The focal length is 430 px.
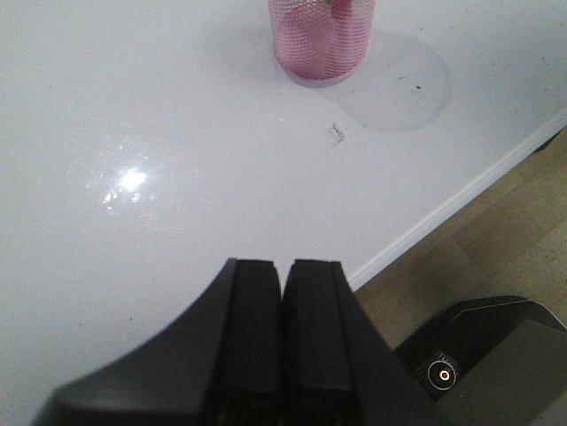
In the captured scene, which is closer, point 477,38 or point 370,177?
point 370,177

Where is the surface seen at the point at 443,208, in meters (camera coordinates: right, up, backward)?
(0.116, -0.011, -0.317)

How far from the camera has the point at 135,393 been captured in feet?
0.21

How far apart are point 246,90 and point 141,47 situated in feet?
0.35

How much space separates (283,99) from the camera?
1.169ft

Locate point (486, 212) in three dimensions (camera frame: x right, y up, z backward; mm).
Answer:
(521, -49, -1126)

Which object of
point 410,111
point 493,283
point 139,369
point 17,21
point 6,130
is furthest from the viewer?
point 493,283

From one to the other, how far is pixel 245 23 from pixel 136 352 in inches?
14.11

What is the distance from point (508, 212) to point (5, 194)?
1.11 metres

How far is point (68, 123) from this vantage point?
36.5 cm

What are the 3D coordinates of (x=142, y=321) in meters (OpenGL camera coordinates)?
(-0.099, -0.090, -0.305)

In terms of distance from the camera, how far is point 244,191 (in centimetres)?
33.2

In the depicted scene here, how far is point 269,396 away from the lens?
71 mm

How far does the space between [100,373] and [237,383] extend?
2.1 centimetres

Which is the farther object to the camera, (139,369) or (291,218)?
(291,218)

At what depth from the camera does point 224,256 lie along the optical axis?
1.038 ft

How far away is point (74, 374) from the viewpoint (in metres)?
0.30

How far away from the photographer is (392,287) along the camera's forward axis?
1.08 meters

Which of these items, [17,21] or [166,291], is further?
[17,21]

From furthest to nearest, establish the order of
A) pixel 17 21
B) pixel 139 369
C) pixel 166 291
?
pixel 17 21 → pixel 166 291 → pixel 139 369

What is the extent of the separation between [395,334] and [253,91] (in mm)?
850

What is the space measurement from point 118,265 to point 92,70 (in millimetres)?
177

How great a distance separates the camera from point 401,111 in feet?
1.13
